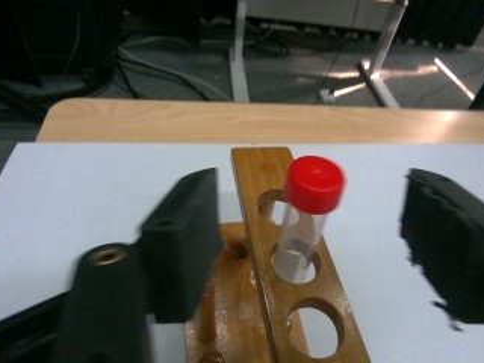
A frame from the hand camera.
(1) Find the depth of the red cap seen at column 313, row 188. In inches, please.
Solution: I'd say 4 inches.
